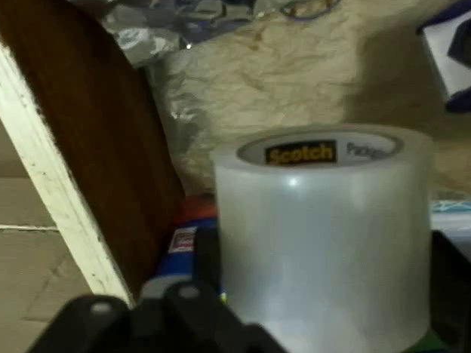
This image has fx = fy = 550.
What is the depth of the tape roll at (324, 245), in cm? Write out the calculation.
Real size ≈ 5.4 cm
Edges: (221, 253), (430, 238)
Size in pixels = √((430 - 221)² + (253 - 238)²) = 210 px
Distance from the camera = focal length · real size / size in pixels = 550 · 5.4 / 210 = 14.1 cm
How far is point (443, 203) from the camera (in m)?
0.281
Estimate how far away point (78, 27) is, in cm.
22.7
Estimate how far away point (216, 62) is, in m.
0.255
